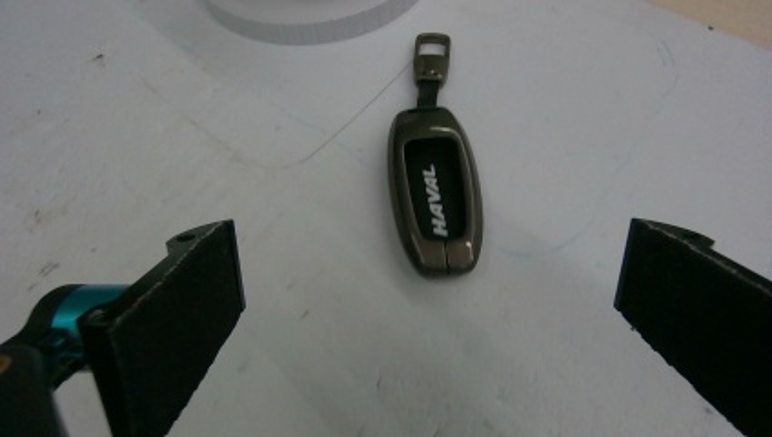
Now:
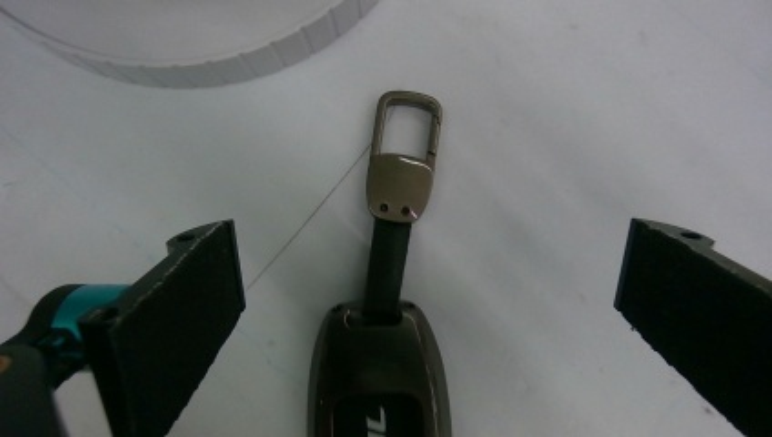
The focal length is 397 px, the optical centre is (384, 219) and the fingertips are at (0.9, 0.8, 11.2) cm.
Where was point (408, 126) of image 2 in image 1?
[433, 49]
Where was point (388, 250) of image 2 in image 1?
[428, 91]
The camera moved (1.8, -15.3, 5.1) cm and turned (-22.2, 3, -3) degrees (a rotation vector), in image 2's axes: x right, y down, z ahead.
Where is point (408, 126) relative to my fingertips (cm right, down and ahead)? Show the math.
Same point in image 1: (433, 49)
Lens distortion: small
Without the rotation = (433, 49) rotated by (22.2, -3, 3) degrees = (440, -177)
Shift in y = -177 − 126 = -303 px
Pixels from centre = -177 − 219 = -396 px
Depth = (focal length × move down − pixels from centre × move ahead) / shift = (397 × (-15.3) − (-396) × 5.1) / (-303) = (-6074.1 − (-2019.6)) / (-303) = -4054.5 / (-303) = 13.4 cm
Right of the camera = (x − centre x) × depth / focal length = (408 − 384) × 13.4 / 397 = 0.8 cm
Down from the camera = (y − centre y) × depth / focal length = (126 − 219) × 13.4 / 397 = -3.1 cm
From the fingertips = (right, down, depth) − fingertips = (0.8, -3.1, 13.4) − (0.9, 0.8, 11.2) = (-0.1, -3.9, 2.2) cm
If I closed now, would that point be between the fingertips? no
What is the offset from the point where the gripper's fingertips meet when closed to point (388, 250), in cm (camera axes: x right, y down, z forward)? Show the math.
Same point in image 1: (428, 91)
Lens distortion: small
Without the rotation = (428, 91) rotated by (22.2, -3, 3) degrees = (428, -111)
Shift in y = -111 − 250 = -361 px
Pixels from centre = -111 − 219 = -330 px
Depth = (focal length × move down − pixels from centre × move ahead) / shift = (397 × (-15.3) − (-330) × 5.1) / (-361) = (-6074.1 − (-1683)) / (-361) = -4391.1 / (-361) = 12.2 cm
Right of the camera = (x − centre x) × depth / focal length = (388 − 384) × 12.2 / 397 = 0.1 cm
Down from the camera = (y − centre y) × depth / focal length = (250 − 219) × 12.2 / 397 = 1.0 cm
From the fingertips = (right, down, depth) − fingertips = (0.1, 1.0, 12.2) − (0.9, 0.8, 11.2) = (-0.8, 0.2, 1.0) cm
If I closed now, would that point be between the fingertips? maybe
